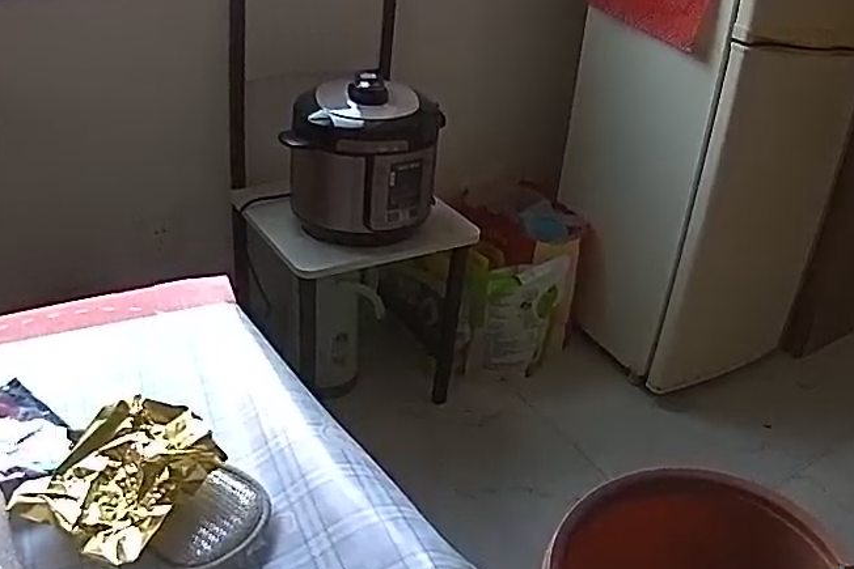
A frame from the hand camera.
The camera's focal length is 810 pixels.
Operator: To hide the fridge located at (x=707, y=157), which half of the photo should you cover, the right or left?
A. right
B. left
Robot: A. right
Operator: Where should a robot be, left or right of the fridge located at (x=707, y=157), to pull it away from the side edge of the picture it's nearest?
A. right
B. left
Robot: B. left
